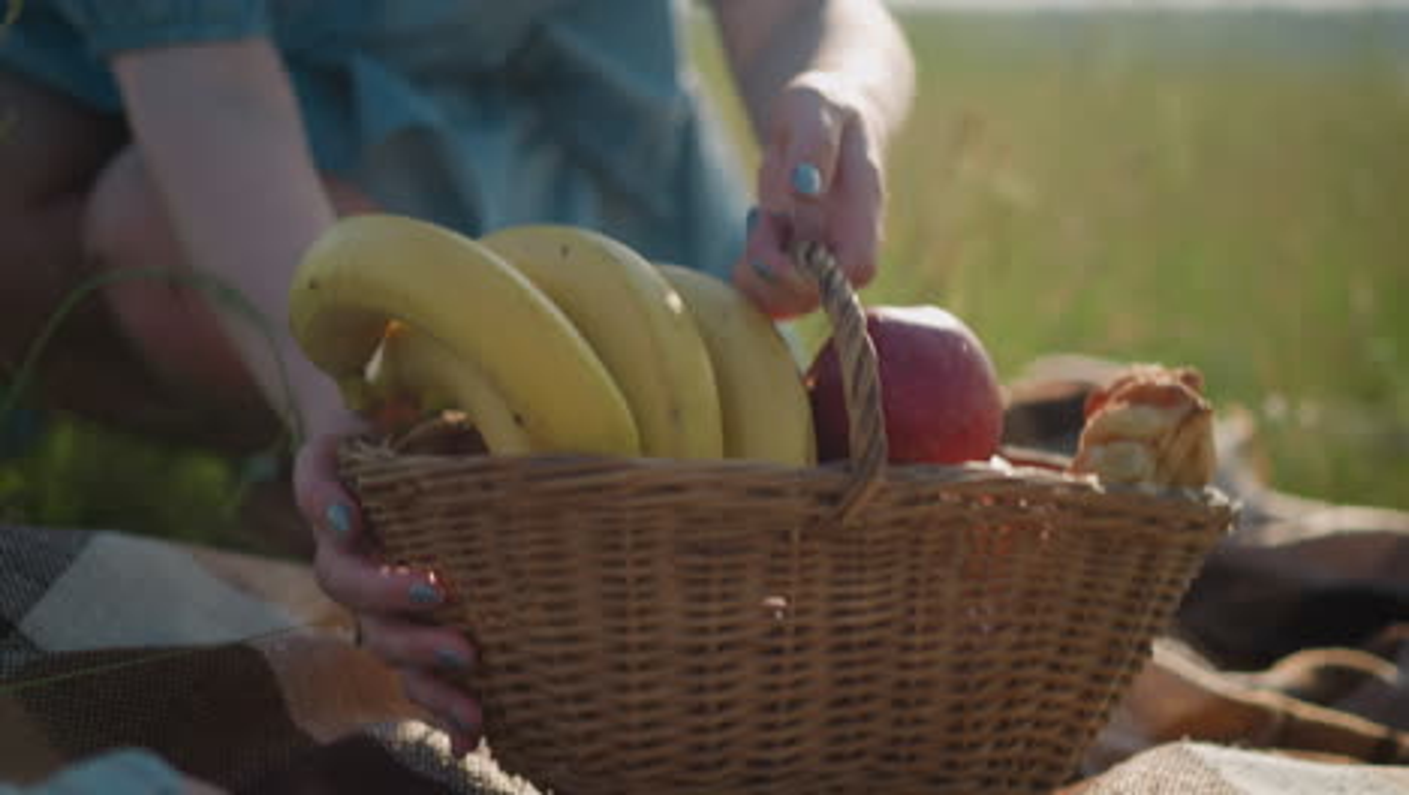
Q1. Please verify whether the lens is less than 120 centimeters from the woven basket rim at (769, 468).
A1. Yes

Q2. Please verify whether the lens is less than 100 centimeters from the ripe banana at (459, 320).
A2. Yes

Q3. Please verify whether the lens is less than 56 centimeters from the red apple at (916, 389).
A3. No

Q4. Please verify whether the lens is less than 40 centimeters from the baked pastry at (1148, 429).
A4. No

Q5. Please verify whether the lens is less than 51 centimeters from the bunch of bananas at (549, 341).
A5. No

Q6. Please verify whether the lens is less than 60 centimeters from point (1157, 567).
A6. No

